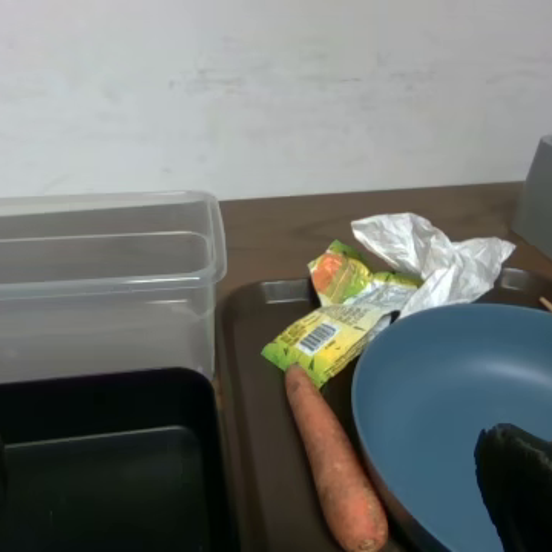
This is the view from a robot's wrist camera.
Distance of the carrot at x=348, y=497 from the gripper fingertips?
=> Approximately 16.7 centimetres.
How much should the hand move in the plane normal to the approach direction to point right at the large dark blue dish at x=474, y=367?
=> You'd move 15.4 centimetres right and 12.8 centimetres down.
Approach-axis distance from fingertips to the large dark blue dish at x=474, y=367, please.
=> Roughly 20.1 centimetres.
